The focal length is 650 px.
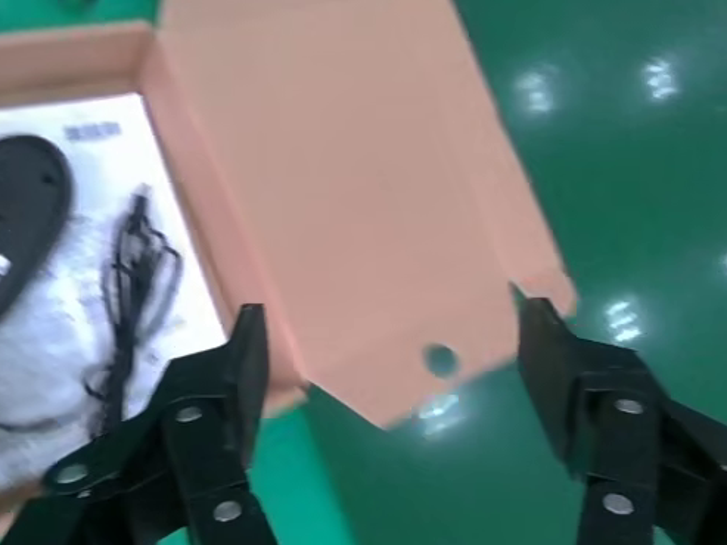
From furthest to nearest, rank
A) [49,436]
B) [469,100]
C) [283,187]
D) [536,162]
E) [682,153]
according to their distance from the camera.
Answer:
[682,153]
[536,162]
[469,100]
[283,187]
[49,436]

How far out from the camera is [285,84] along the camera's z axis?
1.376ft

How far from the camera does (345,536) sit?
1.374 feet

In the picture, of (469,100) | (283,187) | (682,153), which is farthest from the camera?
(682,153)

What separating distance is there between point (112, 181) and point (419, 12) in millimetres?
248

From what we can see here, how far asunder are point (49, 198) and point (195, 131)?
0.306ft

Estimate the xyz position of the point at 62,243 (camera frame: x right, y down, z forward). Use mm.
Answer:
(-178, -17, 378)

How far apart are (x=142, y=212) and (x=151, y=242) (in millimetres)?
20

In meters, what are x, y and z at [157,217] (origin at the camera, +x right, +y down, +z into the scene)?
(-0.132, -0.035, 0.413)

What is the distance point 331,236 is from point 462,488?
21.9 cm

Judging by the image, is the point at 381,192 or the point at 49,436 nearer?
the point at 49,436

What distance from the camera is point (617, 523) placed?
0.088m

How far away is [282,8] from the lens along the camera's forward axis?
429mm

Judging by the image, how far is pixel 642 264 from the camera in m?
0.664

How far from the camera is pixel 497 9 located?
0.631 meters

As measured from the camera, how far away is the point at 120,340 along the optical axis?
37.6 cm

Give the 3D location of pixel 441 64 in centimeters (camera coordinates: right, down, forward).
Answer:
(5.7, -15.1, 47.6)

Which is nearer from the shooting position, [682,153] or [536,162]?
[536,162]

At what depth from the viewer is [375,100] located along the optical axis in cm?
44.5

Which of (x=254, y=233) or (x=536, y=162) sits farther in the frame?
(x=536, y=162)

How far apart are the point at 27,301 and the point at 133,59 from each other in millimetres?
168

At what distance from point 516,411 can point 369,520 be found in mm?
164

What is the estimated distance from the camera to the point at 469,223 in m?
0.456
